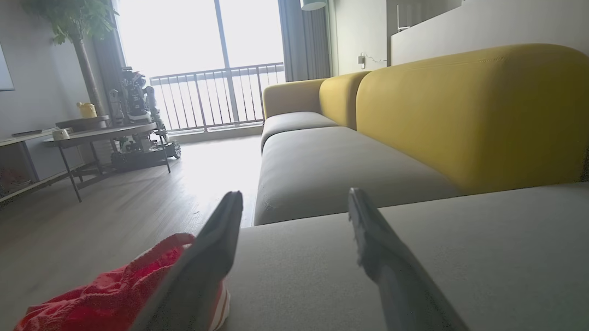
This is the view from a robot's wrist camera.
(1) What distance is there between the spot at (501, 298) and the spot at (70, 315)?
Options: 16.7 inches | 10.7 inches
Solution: 16.7 inches
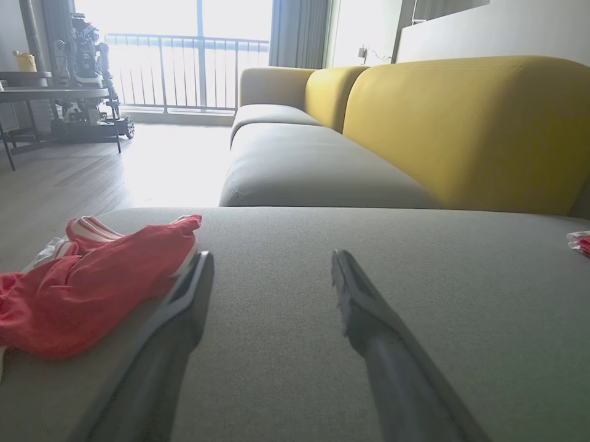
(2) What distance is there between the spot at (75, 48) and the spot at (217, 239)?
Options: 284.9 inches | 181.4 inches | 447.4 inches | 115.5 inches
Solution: 115.5 inches
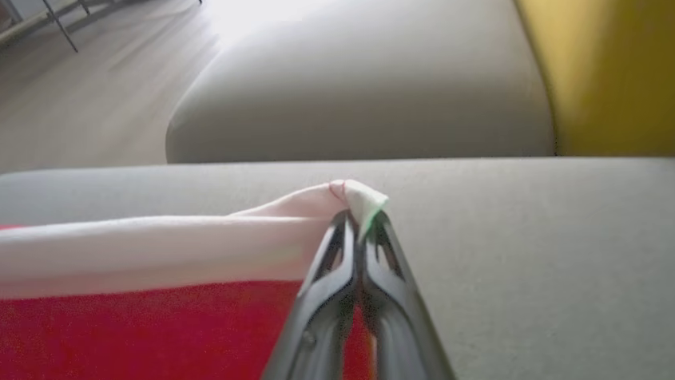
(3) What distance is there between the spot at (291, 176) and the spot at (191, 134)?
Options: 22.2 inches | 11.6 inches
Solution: 11.6 inches
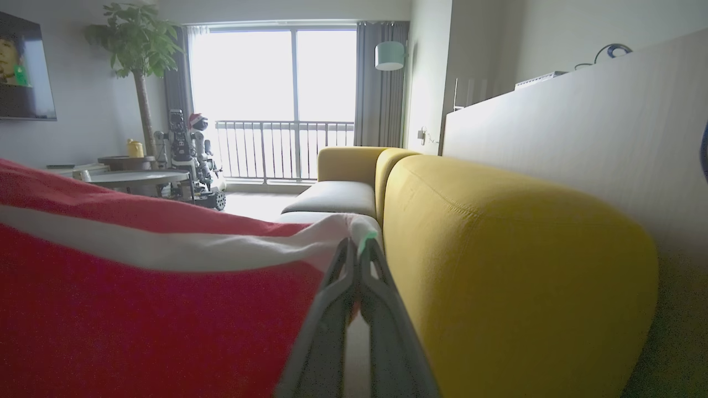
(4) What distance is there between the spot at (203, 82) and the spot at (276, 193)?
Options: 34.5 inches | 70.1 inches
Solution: 70.1 inches
